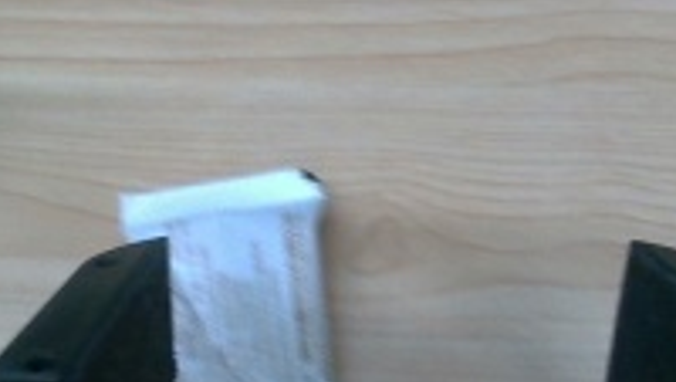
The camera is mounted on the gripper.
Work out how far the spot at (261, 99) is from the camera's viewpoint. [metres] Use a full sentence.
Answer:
The z-distance from the camera to the spot at (261, 99) is 0.183 m.
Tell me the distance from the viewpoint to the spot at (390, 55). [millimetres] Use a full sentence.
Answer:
The spot at (390, 55) has a depth from the camera of 187 mm.
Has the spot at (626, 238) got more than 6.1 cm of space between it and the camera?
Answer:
yes
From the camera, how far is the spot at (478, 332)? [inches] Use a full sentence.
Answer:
The z-distance from the camera to the spot at (478, 332) is 5.5 in.
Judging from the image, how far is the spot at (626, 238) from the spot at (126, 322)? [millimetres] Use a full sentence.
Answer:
The segment joining the spot at (626, 238) and the spot at (126, 322) has a length of 107 mm.
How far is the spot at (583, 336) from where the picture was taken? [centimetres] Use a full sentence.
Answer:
The camera sees the spot at (583, 336) at a depth of 13.7 cm.
